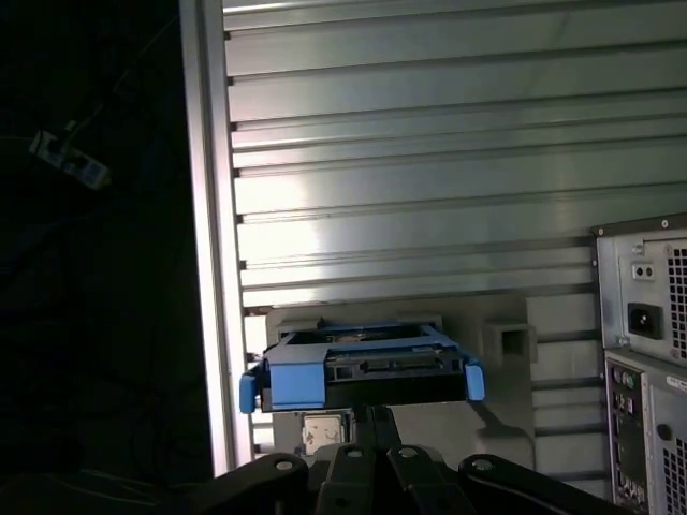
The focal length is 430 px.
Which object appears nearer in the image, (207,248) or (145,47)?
(207,248)

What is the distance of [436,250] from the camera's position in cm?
35.9

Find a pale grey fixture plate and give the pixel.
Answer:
[505, 413]

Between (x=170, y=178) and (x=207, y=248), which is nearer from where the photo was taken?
(x=207, y=248)

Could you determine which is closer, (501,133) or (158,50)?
(501,133)

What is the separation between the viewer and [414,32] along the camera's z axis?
359 mm

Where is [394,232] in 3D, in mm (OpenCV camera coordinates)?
(43, -26, 360)

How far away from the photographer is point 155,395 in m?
1.206

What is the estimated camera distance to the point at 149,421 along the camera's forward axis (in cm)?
120.9

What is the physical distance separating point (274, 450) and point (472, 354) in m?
0.187

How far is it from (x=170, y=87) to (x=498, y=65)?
1107 mm

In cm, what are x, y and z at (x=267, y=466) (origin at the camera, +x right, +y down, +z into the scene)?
(-1.8, 4.9, 10.2)

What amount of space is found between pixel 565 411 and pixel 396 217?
0.715 feet

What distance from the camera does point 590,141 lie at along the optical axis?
0.355 meters

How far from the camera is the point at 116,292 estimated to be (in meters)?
1.201

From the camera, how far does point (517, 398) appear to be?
35.3 centimetres

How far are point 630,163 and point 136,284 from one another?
3.919 ft

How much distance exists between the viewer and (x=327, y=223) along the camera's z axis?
1.186 ft
